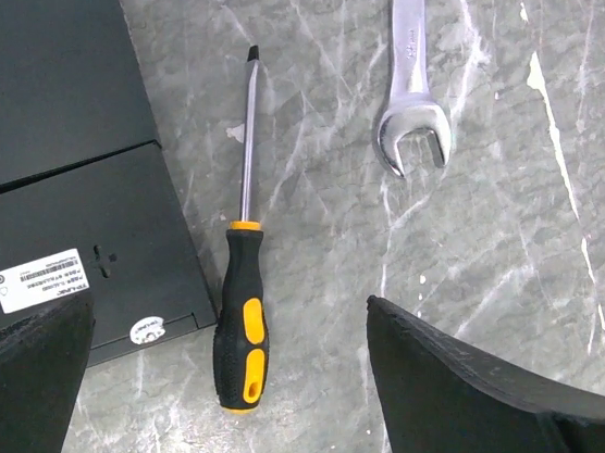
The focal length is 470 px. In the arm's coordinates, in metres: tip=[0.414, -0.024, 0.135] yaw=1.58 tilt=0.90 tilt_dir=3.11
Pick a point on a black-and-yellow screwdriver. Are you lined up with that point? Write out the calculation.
Black-and-yellow screwdriver: at (243, 312)
Going straight down, the gripper lands at: (228, 285)
Error right in the picture ≈ 0.008 m
Error up in the picture ≈ -0.013 m
Picture right, in the arm's axes = (cos(yaw), sin(yaw)) = (cos(1.58), sin(1.58)) = (-0.009, 1.000)
Picture up, in the arm's axes = (-sin(yaw), cos(yaw)) = (-1.000, -0.009)
Move = error right × picture right + error up × picture up = 0.008 × (-0.009, 1.000) + (-0.013) × (-1.000, -0.009) = (0.013, 0.008) m
New position = tip + move = (0.414, -0.024) + (0.013, 0.008) = (0.427, -0.016) m
Length of the move = √(0.013² + 0.008²) = 0.015 m
Lined up (within 0.02 m)? 0.015 < 0.02, so yes
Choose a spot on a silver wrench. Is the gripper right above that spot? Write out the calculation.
Silver wrench: at (411, 95)
Going straight down, the gripper lands at: (228, 285)
Error right in the picture ≈ 0.102 m
Error up in the picture ≈ 0.107 m
Picture right, in the arm's axes = (cos(yaw), sin(yaw)) = (cos(1.58), sin(1.58)) = (-0.009, 1.000)
Picture up, in the arm's axes = (-sin(yaw), cos(yaw)) = (-1.000, -0.009)
Move = error right × picture right + error up × picture up = 0.102 × (-0.009, 1.000) + 0.107 × (-1.000, -0.009) = (-0.108, 0.101) m
New position = tip + move = (0.414, -0.024) + (-0.108, 0.101) = (0.306, 0.077) m
Length of the move = √((-0.108)² + 0.101²) = 0.148 m
Lined up (within 0.02 m)? 0.148 ≥ 0.02, so no
